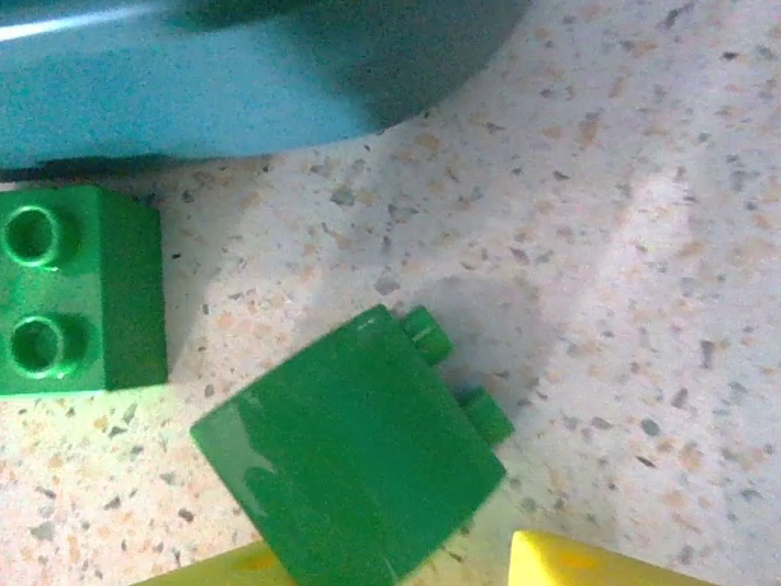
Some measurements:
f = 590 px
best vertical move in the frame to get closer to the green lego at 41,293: up
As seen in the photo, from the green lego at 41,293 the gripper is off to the right.
